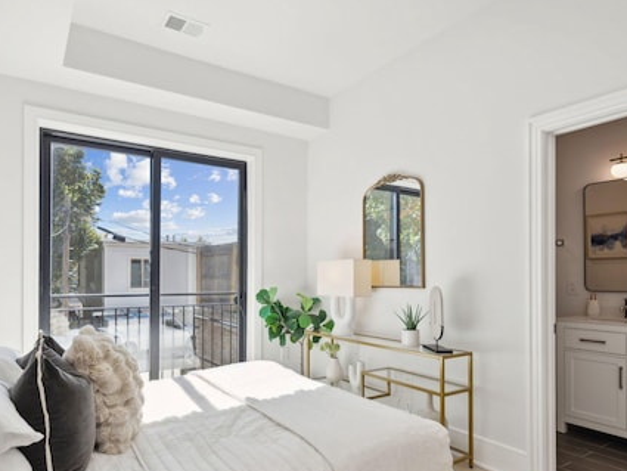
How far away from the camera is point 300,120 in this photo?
13.0 ft

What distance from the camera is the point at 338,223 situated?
13.2ft

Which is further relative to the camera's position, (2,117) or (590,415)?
(590,415)

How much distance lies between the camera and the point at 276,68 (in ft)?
11.8

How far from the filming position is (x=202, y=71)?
3405 mm

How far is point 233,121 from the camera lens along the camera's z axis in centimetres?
384

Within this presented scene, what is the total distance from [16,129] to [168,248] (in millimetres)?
1404

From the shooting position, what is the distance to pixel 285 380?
2.45 meters

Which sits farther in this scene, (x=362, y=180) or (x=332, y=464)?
(x=362, y=180)

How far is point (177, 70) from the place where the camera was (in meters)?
3.28

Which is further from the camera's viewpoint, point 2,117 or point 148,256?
point 148,256

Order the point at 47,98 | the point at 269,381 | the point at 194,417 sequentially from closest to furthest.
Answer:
the point at 194,417 < the point at 269,381 < the point at 47,98

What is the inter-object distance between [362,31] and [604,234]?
2.48 metres

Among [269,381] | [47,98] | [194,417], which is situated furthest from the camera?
[47,98]

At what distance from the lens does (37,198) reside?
2872 millimetres

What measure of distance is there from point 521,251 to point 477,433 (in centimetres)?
118

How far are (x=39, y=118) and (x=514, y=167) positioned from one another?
10.2 feet

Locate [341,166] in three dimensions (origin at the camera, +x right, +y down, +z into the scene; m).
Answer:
(0.23, -0.61, 4.02)

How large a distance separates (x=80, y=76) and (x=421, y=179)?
2.47m

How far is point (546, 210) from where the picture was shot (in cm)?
262

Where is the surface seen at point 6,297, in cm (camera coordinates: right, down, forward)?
(-204, 41, 268)

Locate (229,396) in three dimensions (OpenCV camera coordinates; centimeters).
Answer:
(-44, 83, 217)

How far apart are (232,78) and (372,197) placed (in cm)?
148
